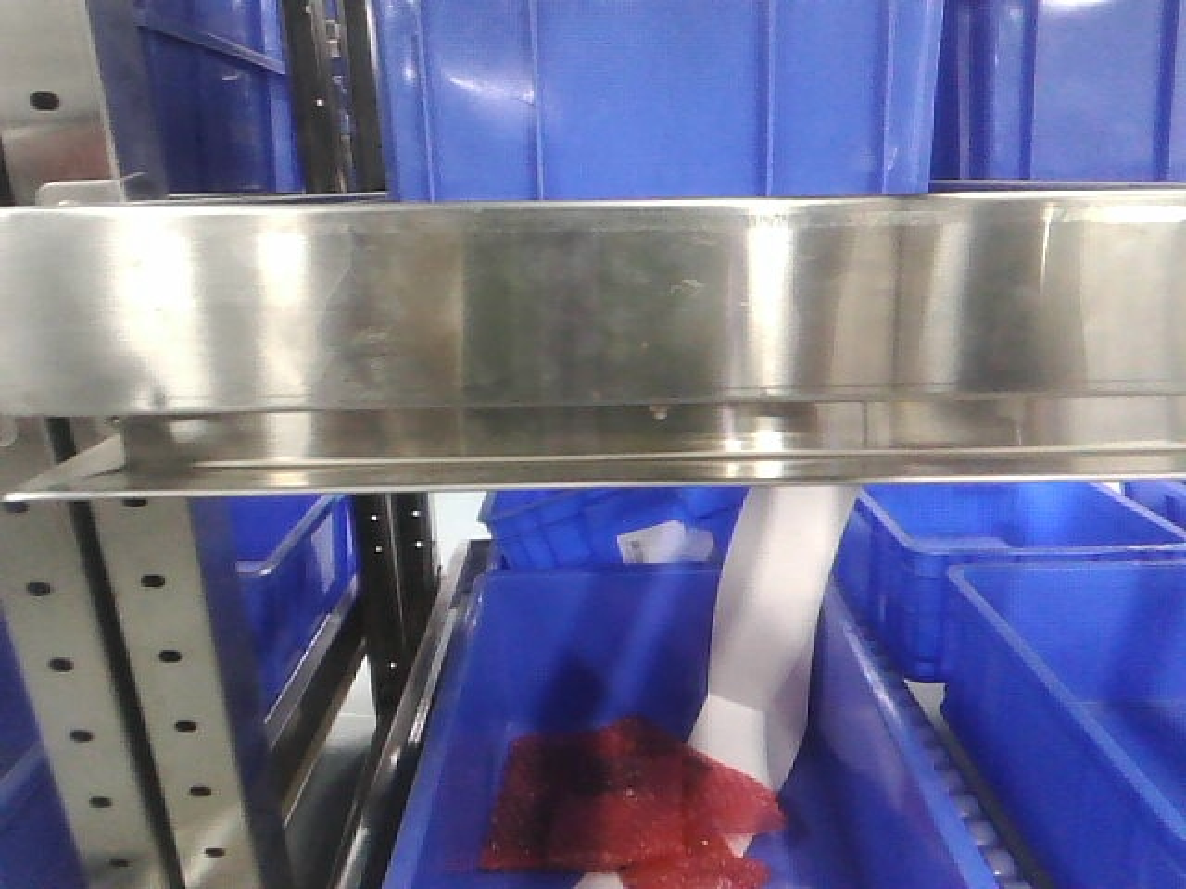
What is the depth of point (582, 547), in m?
0.966
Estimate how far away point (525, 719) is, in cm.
95.9
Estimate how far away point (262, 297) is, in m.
0.302
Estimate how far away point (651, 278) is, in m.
0.302
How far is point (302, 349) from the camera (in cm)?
30.6
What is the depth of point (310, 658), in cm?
109.8
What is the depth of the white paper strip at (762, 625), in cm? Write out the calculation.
Real size ≈ 10.4 cm
Edges: (711, 612), (814, 638)
Apparent size = √((814 - 711)² + (638 - 612)²) = 106 px
Focal length ≈ 910 px
Depth = focal length × real size / apparent size = 910 × 10.4 / 106 = 89.3 cm
